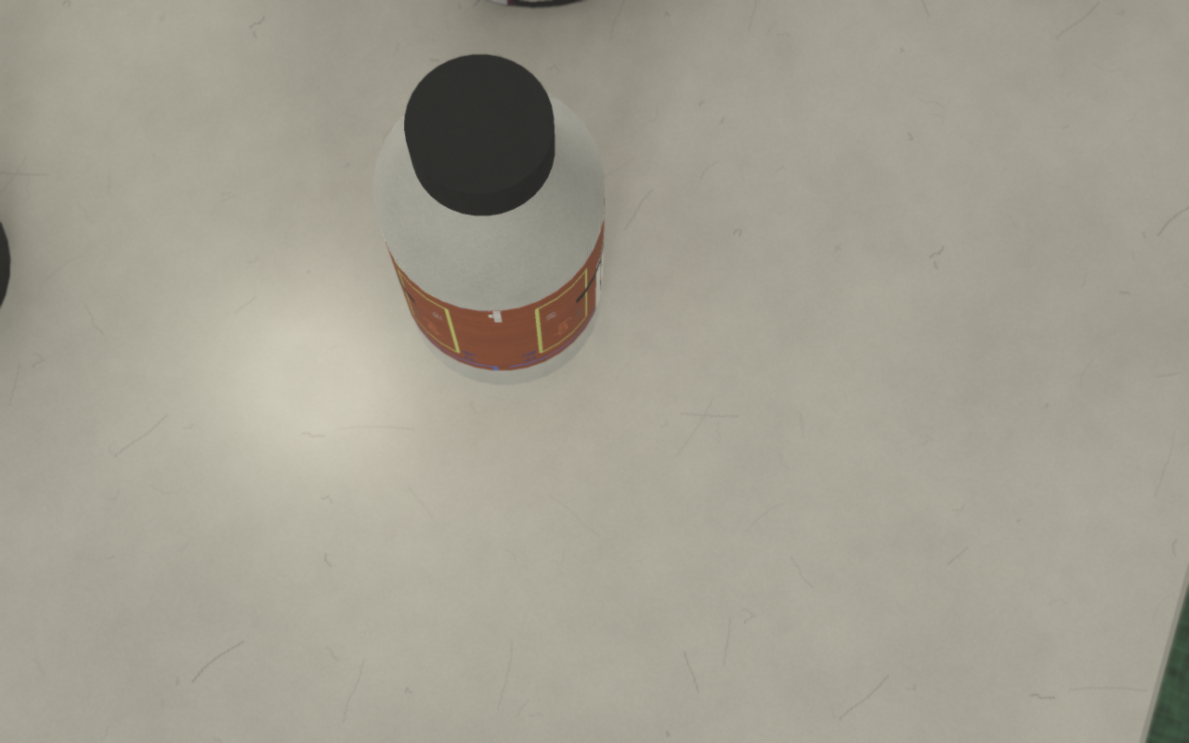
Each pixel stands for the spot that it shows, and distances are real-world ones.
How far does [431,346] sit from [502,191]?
10.6 cm

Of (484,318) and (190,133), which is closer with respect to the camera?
(484,318)

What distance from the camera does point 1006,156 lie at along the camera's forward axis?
1.496 feet

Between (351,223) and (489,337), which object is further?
(351,223)

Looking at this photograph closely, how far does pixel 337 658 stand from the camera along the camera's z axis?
0.422 meters

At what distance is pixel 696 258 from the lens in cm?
44.8

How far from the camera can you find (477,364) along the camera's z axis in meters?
0.421

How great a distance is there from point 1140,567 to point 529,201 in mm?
192

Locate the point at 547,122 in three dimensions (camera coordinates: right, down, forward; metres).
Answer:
(-0.009, -0.050, 0.336)

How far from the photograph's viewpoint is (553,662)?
0.421 meters

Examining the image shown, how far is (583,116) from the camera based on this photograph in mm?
459

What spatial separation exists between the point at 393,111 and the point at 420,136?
127 mm

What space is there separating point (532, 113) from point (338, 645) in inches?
6.16

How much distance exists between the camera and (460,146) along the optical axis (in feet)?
1.099

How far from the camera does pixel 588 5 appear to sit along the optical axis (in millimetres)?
467

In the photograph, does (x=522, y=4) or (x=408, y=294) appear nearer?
(x=408, y=294)

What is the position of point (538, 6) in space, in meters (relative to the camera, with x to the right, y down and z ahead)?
(-0.015, -0.100, 0.461)

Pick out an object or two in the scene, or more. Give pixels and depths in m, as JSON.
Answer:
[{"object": "bottle", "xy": [493, 220], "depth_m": 0.348}]
